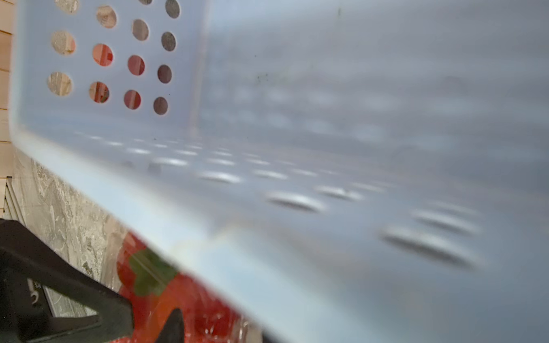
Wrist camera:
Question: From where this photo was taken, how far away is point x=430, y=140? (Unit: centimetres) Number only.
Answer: 9.1

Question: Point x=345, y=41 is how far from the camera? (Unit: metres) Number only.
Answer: 0.103

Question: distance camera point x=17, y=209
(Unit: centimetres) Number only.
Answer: 42.7

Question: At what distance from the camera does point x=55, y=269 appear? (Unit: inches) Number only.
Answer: 4.1

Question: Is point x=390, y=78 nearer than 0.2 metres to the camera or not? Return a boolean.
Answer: true

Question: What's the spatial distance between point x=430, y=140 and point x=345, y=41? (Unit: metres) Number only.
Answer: 0.043

